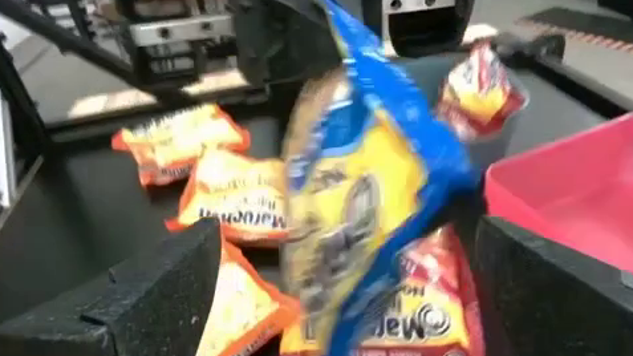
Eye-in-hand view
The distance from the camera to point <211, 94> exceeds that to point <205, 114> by 8.8 centimetres.
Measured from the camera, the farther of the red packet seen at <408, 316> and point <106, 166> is point <106, 166>.
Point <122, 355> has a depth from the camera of 6.3 centimetres.
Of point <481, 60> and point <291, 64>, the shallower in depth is point <291, 64>.
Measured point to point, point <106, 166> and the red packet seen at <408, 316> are 42.7 centimetres apart.
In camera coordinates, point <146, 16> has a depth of 21.7 centimetres.
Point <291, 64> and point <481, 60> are 31.2 centimetres apart.
